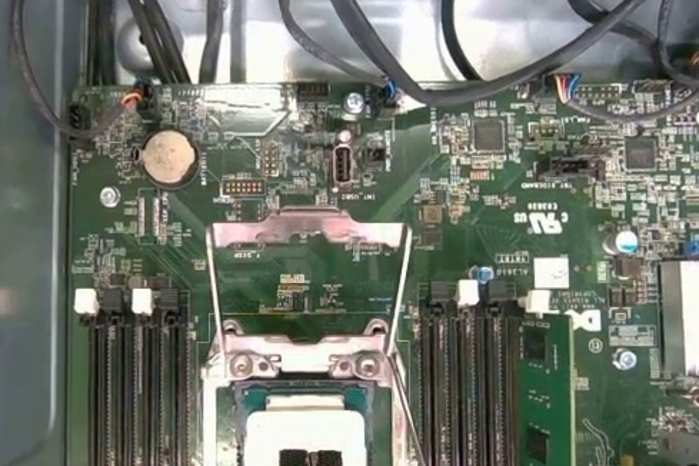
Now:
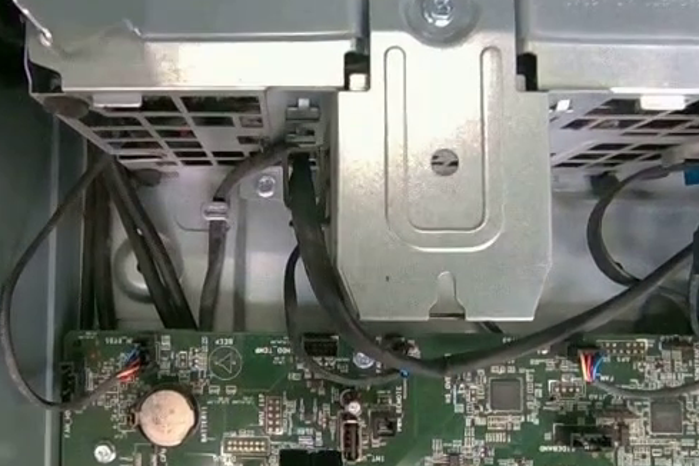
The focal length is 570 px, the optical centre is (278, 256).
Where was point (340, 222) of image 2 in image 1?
out of view
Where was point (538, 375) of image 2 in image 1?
[518, 118]
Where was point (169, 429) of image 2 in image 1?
[170, 167]
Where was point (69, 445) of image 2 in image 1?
[76, 192]
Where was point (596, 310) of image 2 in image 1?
[571, 42]
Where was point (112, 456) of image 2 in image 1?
[117, 200]
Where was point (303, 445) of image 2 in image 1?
[298, 185]
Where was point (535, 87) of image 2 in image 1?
out of view
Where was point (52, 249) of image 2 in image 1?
out of view
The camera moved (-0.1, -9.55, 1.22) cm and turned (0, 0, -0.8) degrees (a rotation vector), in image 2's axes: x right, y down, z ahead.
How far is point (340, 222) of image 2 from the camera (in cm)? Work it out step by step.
In image 1: out of view, so can't triangulate
Depth ≈ 12.8 cm
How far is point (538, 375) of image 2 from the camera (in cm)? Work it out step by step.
In image 1: (518, 118)
Lens distortion: small
With the camera's turn undone = (518, 118) rotated by (0, 0, 0.8) degrees = (520, 121)
Shift in y = 121 - 375 = -254 px
Pixels from centre = 121 - 256 = -135 px
Depth = (focal length × move down - pixels from centre × move ahead) / shift = (570 × (-9.55) - (-135) × 1.22) / (-254) = (-5443.5 - (-164.7)) / (-254) = -5278.8 / (-254) = 20.8 cm
